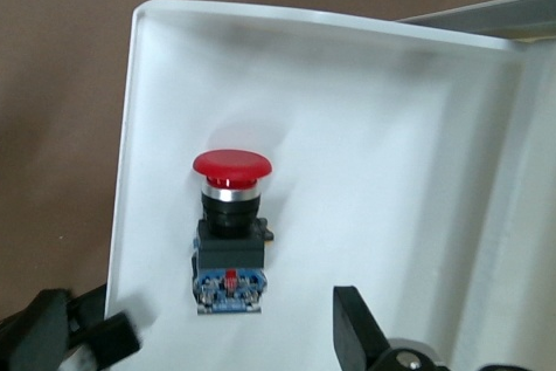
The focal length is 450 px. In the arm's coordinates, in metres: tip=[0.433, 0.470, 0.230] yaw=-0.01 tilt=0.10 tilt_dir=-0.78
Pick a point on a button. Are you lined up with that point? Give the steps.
Button: pixel (230, 228)
Where the gripper would land: (195, 208)
Offset right in the image ≈ 0.017 m
Offset up in the image ≈ -0.002 m
Image right, in the arm's axes = (cos(yaw), sin(yaw)) = (cos(-0.01), sin(-0.01)) = (1.000, -0.010)
Image up, in the arm's axes = (-sin(yaw), cos(yaw)) = (0.010, 1.000)
Move = offset right × image right + offset up × image up = 0.017 × (1.000, -0.010) + (-0.002) × (0.010, 1.000) = (0.017, -0.002) m
New position = tip + move = (0.433, 0.470) + (0.017, -0.002) = (0.450, 0.468) m
Distance to move = √(0.017² + (-0.002)²) = 0.017 m
Lined up (within 0.02 m)? 0.017 < 0.02, so yes
